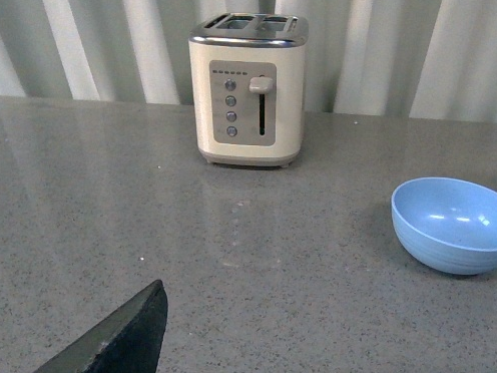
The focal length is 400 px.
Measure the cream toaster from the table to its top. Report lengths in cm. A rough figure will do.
18
